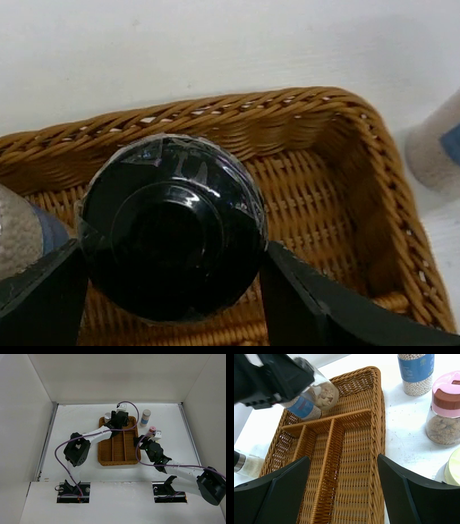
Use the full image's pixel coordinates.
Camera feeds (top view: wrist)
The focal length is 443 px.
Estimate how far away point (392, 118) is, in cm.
31.6
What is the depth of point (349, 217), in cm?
28.5
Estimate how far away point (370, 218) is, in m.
0.260
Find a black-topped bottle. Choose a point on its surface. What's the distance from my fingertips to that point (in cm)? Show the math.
Where the fingertips would meet: pixel (173, 250), depth ≈ 14.9 cm
Black-topped bottle: pixel (170, 220), depth ≈ 11.6 cm
Forward = object depth - fingertip depth = 11.6 - 14.9 = -3.3 cm
Right of the fingertips ≈ 0.0 cm
Down from the fingertips ≈ -1.2 cm
Straight-line distance = √(forward² + right² + down²) = √((-3.3)² + 0.0² + (-1.2)²) = 3.5 cm
